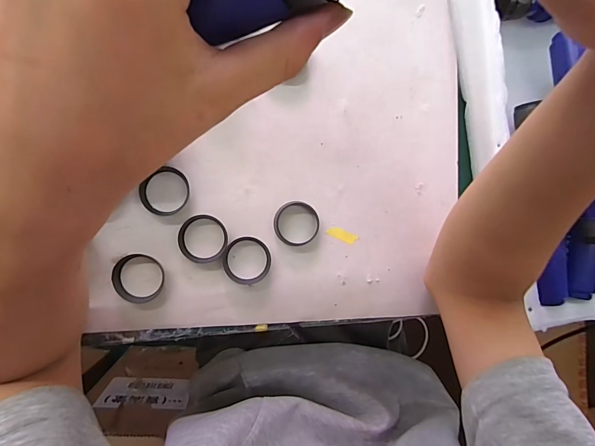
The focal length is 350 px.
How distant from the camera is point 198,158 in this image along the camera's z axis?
1.074ft

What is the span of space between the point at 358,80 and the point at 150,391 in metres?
0.77

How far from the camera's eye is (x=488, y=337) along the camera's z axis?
0.28 meters

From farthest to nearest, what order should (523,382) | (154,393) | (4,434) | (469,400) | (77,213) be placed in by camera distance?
1. (154,393)
2. (469,400)
3. (523,382)
4. (4,434)
5. (77,213)

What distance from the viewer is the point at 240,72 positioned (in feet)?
0.40

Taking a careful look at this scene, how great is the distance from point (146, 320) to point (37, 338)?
0.366ft

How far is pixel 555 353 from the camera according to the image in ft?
2.00

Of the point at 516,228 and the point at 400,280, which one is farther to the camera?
the point at 400,280

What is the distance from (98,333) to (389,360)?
0.35 meters

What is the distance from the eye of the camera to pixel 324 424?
379 mm

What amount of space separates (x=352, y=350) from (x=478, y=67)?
356mm

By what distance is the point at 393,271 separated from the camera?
35.9 centimetres

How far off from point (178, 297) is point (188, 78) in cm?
25.8

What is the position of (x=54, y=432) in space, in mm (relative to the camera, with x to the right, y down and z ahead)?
(-151, 130, 218)

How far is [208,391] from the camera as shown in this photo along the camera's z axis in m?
0.43

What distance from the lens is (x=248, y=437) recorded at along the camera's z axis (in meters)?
0.31

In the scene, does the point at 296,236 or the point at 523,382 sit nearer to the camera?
the point at 523,382

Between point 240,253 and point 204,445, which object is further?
point 240,253

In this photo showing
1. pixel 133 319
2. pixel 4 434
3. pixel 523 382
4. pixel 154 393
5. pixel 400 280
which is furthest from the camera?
pixel 154 393

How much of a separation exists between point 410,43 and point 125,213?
32.4cm

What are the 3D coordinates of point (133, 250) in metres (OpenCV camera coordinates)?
(-0.151, 0.026, 0.322)

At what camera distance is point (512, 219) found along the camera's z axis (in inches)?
8.98

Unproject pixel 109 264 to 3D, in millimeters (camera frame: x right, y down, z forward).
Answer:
(-170, 37, 317)
